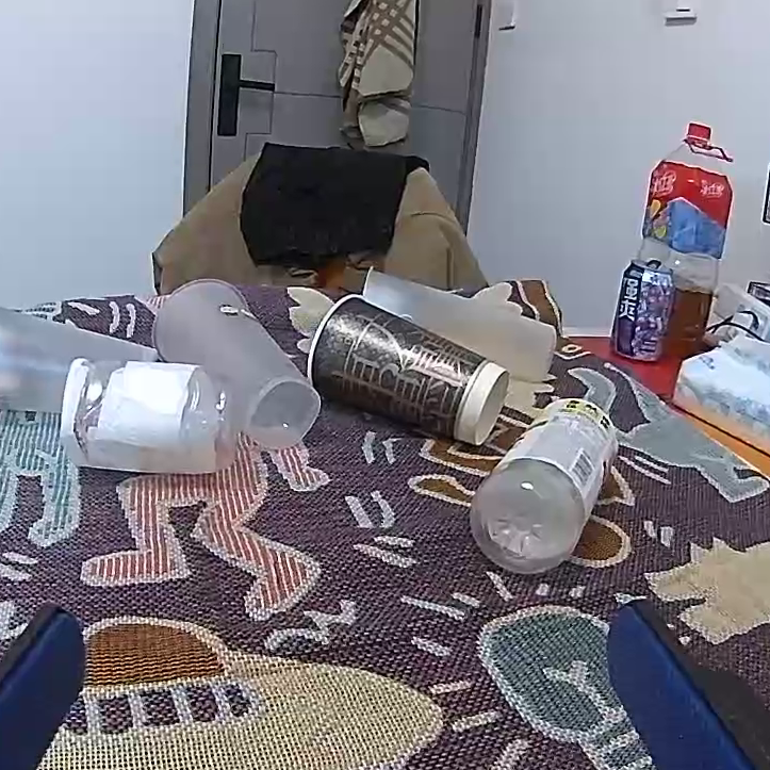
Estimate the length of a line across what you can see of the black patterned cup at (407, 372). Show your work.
True size ~ 7.0 cm
Opposite edges: (387, 416), (428, 331)
Size in pixels = sqrt((428 - 387)**2 + (416 - 331)**2) = 94 px
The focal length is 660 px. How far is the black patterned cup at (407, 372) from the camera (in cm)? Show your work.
Distance = focal length * true size / size in pixels = 660 * 7.0 / 94 = 49.1 cm
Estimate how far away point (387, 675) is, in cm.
28.2
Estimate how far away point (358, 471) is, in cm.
44.1
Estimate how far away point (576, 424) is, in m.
0.391
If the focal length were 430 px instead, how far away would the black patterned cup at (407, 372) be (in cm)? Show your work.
Distance = focal length * true size / size in pixels = 430 * 7.0 / 94 = 32.0 cm
